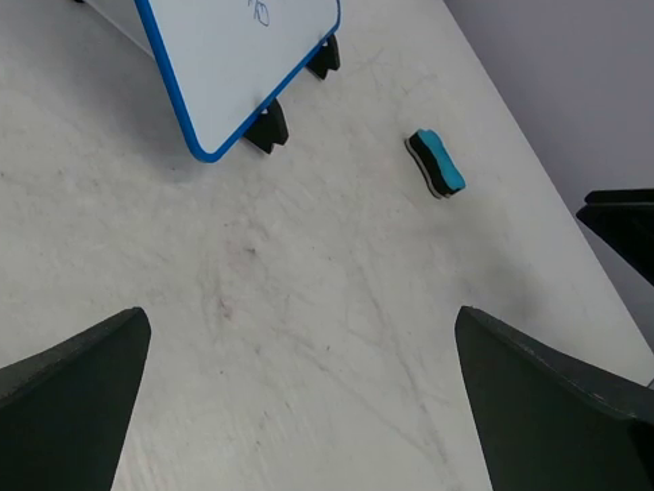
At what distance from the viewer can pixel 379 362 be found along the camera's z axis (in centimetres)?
36.4

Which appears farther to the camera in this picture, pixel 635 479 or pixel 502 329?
pixel 502 329

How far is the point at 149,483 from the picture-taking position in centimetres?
23.0

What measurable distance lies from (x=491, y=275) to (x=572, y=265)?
0.219 metres

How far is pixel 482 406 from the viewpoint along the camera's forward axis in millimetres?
129

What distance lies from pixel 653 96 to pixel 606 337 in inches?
13.96

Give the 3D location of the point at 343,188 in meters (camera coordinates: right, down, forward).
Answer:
(0.013, -0.047, 0.436)

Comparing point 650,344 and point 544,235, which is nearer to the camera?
point 544,235

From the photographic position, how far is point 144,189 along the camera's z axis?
0.998ft

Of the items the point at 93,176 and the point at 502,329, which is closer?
the point at 502,329

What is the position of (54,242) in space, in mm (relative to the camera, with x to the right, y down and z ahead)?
(-134, -2, 254)

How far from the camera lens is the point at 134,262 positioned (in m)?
0.278

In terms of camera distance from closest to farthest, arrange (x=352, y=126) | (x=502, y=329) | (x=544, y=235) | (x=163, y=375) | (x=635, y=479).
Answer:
1. (x=635, y=479)
2. (x=502, y=329)
3. (x=163, y=375)
4. (x=352, y=126)
5. (x=544, y=235)

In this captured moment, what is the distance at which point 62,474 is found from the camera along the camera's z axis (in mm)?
96

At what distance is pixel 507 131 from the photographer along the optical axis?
2.515 feet

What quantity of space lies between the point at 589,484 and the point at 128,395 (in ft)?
0.342

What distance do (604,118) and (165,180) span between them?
0.711 metres

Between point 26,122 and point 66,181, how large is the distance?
3.9cm

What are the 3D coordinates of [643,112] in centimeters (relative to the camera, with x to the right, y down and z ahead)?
(44.6, -18.7, 76.2)

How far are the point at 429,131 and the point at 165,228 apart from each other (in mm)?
335

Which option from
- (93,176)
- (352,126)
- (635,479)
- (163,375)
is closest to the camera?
(635,479)

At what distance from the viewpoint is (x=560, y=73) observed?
2.717 ft

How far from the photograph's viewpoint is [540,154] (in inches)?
33.68
